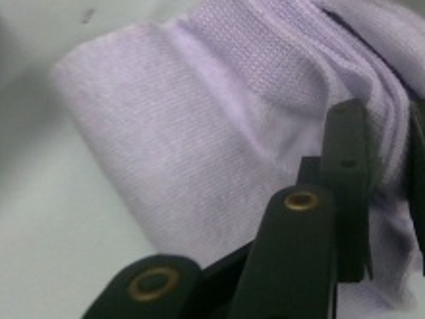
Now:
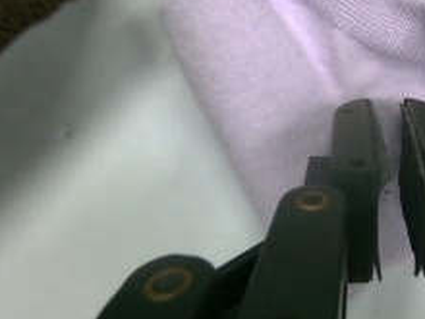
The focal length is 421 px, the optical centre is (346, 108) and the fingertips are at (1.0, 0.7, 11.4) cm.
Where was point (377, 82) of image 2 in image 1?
[298, 138]
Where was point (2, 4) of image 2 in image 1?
out of view
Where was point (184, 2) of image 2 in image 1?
[86, 62]
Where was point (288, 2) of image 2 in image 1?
[204, 55]
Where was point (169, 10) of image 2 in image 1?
[65, 71]
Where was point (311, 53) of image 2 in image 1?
[232, 110]
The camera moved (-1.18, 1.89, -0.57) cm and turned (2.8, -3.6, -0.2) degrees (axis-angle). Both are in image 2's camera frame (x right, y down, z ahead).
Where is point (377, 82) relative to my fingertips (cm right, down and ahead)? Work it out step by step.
Match in image 1: (298, 138)
Lens distortion: small
With the camera's turn undone = (298, 138) rotated by (-2.8, 3.6, 0.2) degrees = (324, 158)
Parallax in y = 158 − 82 = 76 px
Pixels from centre = 158 − 108 = 50 px
Depth = (focal length × move down − pixels from centre × move ahead) / parallax = (421 × 1.89 − 50 × (-0.57)) / 76 = (795.69 − (-28.5)) / 76 = 824.19 / 76 = 10.8 cm
Right of the camera = (x − centre x) × depth / focal length = (377 − 346) × 10.8 / 421 = 0.8 cm
Down from the camera = (y − centre y) × depth / focal length = (82 − 108) × 10.8 / 421 = -0.7 cm
From the fingertips = (right, down, depth) − fingertips = (0.8, -0.7, 10.8) − (1.0, 0.7, 11.4) = (-0.2, -1.4, -0.6) cm
Between the fingers? maybe
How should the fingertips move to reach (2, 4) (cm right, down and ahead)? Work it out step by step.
Match in image 1: out of view, so can't triangulate
Estimated depth ≈ 9.5 cm
Right of the camera = (x − centre x) × depth / focal length = (2 − 346) × 9.5 / 421 = -7.8 cm
Down from the camera = (y − centre y) × depth / focal length = (4 − 108) × 9.5 / 421 = -2.3 cm
From the fingertips = (right, down, depth) − fingertips = (-7.8, -2.3, 9.5) − (1.0, 0.7, 11.4) = (-8.8, -3.0, -1.9) cm
Between the fingers? no
